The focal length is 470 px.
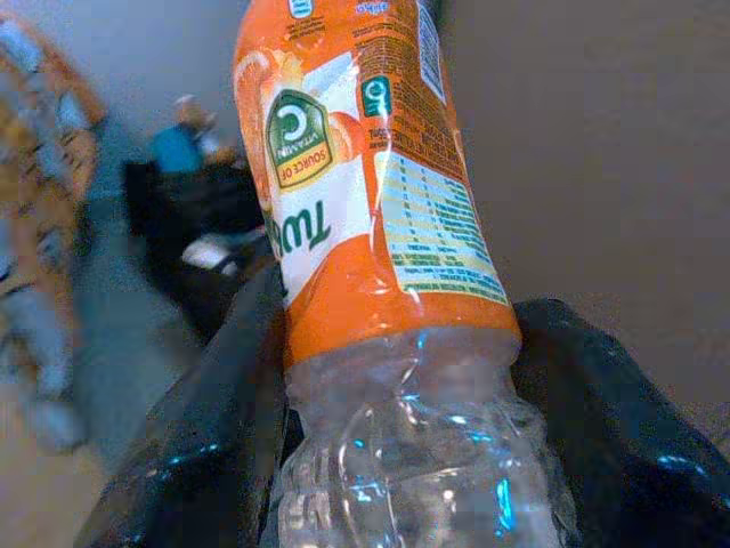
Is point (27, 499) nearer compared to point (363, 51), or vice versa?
point (363, 51)

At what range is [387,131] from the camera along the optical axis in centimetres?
8.8

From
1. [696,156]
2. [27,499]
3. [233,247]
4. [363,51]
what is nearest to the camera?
[363,51]

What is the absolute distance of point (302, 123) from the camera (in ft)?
0.31

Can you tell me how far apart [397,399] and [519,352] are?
0.03 metres

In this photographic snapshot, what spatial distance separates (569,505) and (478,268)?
41 millimetres

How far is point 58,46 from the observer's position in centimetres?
109.7

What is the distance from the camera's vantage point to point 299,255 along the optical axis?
3.46 inches

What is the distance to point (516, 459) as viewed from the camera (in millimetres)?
73

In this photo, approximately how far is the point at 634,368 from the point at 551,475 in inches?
0.85

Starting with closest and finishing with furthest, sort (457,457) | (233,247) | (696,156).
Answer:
(457,457) → (696,156) → (233,247)

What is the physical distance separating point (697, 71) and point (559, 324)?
522mm

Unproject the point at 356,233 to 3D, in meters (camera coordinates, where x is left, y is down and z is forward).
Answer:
(0.003, -0.008, 0.081)

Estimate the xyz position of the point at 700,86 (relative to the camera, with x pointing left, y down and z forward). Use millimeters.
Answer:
(-325, -193, 459)

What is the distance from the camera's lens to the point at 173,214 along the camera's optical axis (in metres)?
1.01

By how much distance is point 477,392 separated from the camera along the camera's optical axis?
7.7 centimetres

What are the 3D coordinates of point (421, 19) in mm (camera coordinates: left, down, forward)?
(-12, -63, 112)

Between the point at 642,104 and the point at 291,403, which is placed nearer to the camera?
the point at 291,403

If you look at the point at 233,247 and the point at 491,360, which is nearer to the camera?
the point at 491,360

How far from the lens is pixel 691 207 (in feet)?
1.61

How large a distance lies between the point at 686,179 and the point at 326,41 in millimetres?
521

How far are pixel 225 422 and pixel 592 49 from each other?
0.63m

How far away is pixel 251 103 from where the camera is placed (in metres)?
0.11
